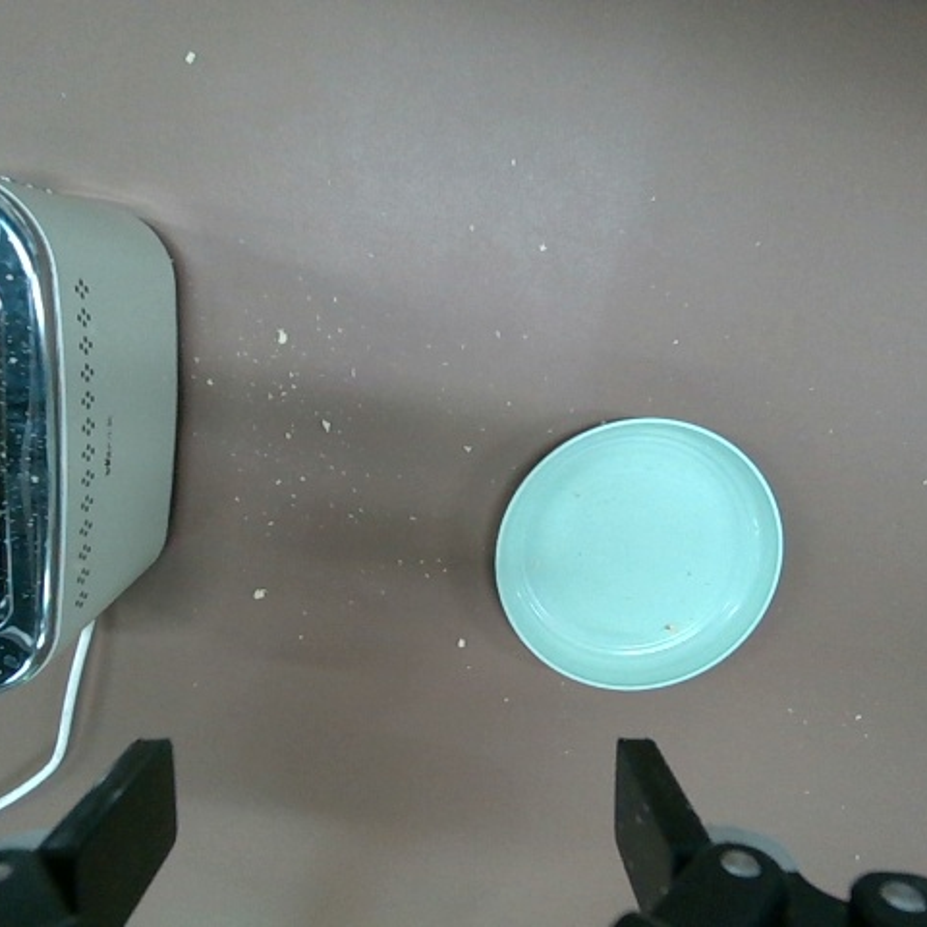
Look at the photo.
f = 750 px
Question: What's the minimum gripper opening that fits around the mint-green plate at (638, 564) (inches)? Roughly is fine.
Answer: 8 in

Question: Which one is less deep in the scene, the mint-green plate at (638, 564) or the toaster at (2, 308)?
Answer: the toaster

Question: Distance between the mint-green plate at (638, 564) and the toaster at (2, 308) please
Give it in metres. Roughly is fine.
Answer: 0.41 m

